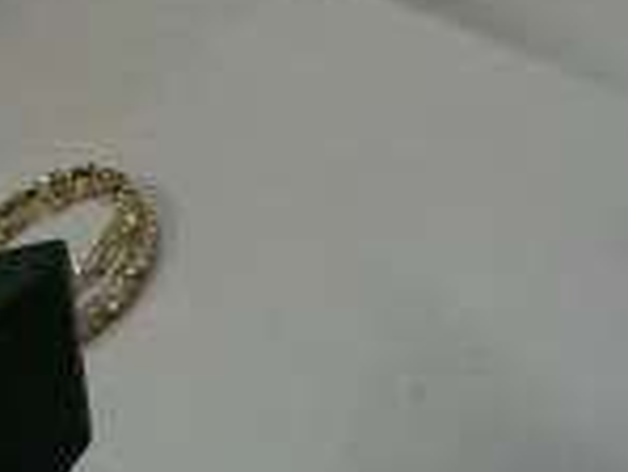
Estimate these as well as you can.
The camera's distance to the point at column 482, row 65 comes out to 19.1 cm.
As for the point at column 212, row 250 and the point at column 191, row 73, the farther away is the point at column 191, row 73.
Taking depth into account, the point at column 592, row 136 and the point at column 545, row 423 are 6.0 cm apart.
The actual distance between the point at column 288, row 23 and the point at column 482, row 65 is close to 5.4 cm.
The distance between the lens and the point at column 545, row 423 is 13.6 cm.
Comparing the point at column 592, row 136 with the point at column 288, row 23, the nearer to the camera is the point at column 592, row 136.
